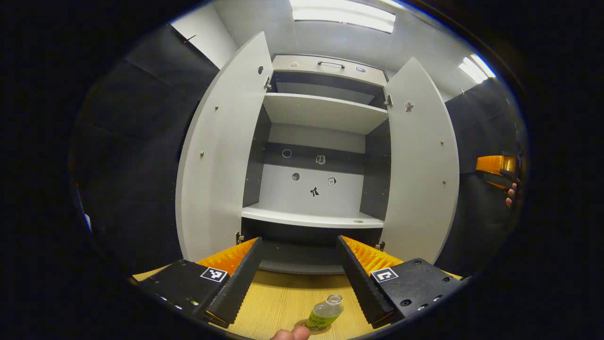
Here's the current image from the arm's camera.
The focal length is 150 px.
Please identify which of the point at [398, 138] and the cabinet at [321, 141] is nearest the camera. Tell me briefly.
That's the point at [398, 138].
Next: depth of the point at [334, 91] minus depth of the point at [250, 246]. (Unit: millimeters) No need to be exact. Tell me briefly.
462mm farther.
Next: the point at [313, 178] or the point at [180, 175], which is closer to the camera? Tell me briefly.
It looks like the point at [180, 175] is nearer.
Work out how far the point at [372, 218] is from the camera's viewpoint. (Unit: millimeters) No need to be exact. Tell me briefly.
The point at [372, 218] sits about 494mm away.
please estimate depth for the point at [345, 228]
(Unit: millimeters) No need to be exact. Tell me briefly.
651mm.
